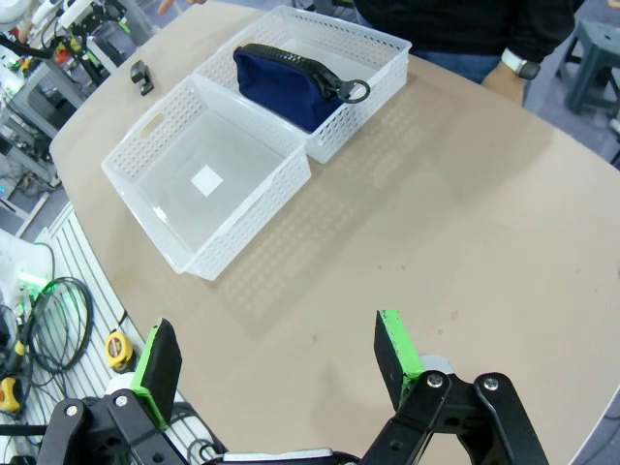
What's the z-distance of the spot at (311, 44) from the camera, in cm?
That's 56.3cm.
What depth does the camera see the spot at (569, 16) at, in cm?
I'd say 30.0cm.
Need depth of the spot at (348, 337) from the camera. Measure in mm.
About 380mm.
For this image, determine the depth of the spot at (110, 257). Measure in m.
Estimated at 0.534m.
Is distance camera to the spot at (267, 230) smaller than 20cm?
no
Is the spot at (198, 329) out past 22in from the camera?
no
